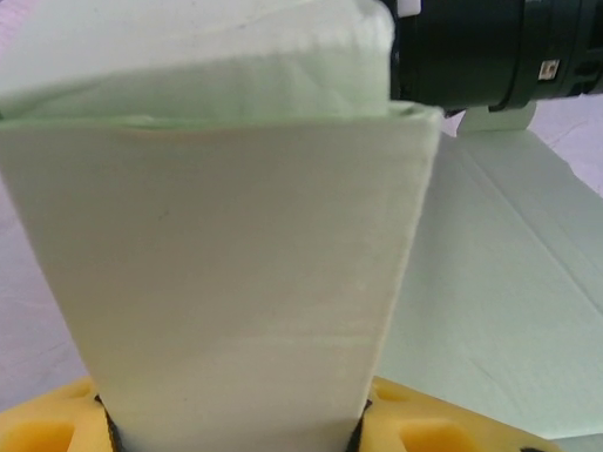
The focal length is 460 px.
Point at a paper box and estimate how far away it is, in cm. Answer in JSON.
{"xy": [218, 262], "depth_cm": 5.3}
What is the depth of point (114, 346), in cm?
6.1
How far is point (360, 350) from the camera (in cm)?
6.1
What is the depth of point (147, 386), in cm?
6.6
